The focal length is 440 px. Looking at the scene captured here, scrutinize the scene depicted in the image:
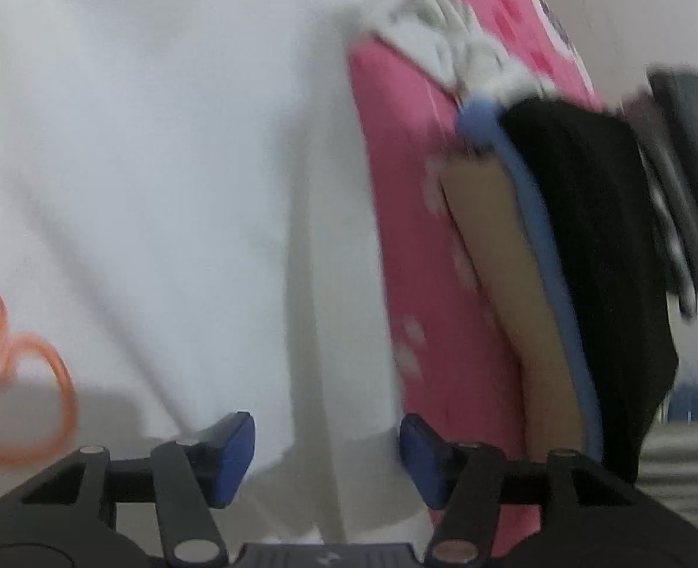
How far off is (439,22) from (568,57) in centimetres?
40.9

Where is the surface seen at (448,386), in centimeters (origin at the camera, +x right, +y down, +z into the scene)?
(5.4, 5.5, 23.0)

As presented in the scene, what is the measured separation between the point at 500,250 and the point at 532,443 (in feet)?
0.414

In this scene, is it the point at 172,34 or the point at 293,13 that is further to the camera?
the point at 293,13

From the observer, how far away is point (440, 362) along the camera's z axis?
230 mm

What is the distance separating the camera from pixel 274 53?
0.202 m

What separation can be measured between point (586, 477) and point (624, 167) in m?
0.305

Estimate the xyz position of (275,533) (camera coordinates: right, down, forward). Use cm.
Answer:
(-2.9, 9.9, 15.4)

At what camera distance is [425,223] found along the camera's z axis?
0.802 feet

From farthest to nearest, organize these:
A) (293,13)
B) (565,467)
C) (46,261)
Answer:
(293,13) → (46,261) → (565,467)

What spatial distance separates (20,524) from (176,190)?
0.133 meters

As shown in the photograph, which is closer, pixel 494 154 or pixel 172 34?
pixel 172 34

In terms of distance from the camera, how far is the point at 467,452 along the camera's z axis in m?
0.100

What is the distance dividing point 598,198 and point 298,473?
229 mm

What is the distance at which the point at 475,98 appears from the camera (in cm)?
24.0

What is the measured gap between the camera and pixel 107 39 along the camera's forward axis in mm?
149

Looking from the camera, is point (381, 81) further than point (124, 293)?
Yes

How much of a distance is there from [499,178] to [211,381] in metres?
0.181

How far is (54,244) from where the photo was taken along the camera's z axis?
12.7cm

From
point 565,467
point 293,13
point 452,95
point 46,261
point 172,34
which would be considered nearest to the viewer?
point 565,467

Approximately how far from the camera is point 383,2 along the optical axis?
0.238 metres

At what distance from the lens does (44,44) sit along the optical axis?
13.0cm

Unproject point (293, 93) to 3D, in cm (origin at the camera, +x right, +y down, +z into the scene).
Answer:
(-2.6, -9.5, 20.4)
